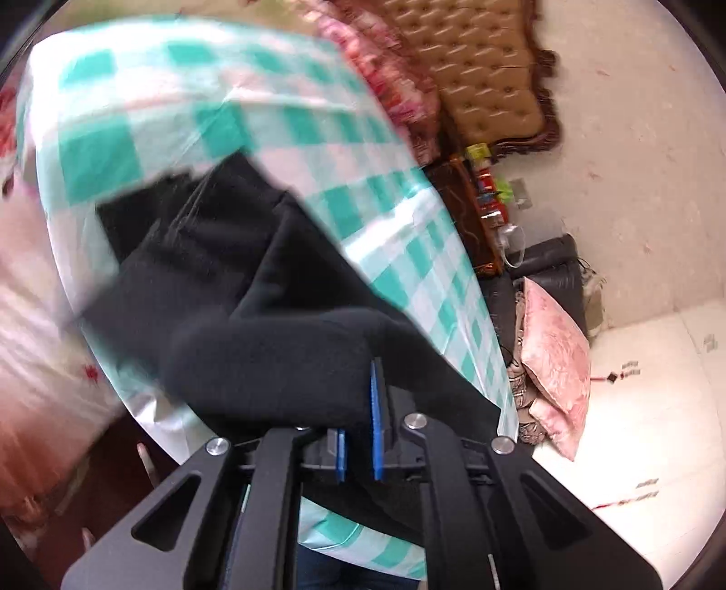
### Depth of the surface at (170, 160) from the viewer?
0.14 metres

### I'd like the distance from the camera to the surface at (498, 387).
0.65 metres

### how far apart the surface at (498, 387) and the surface at (174, 174)
0.77 metres

### Roughly how far is the surface at (571, 449) from the surface at (561, 118) in the actual scene?
1.70 metres

### Can you tell how far the surface at (174, 174) is from the camera?
0.14 metres

### Would the surface at (398, 108) be farther from the viewpoint than the surface at (571, 449)?
no

### Judging from the image, how far is the surface at (398, 108) from the surface at (170, 160)?
0.85 metres

